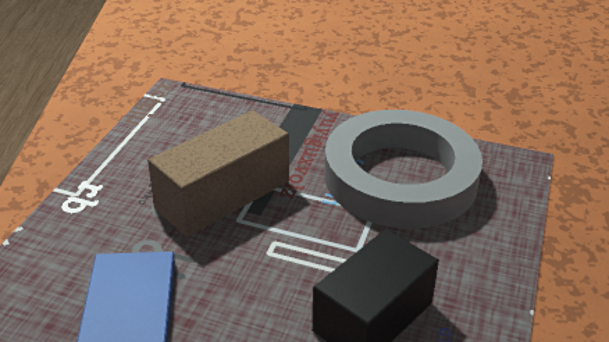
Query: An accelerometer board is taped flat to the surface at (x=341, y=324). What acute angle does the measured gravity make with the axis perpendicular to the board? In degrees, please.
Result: 90
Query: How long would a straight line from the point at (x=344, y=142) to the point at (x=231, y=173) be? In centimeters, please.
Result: 9.8
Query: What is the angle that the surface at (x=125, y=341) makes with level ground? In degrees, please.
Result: 0
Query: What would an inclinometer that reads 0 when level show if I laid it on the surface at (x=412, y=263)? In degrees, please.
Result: 0
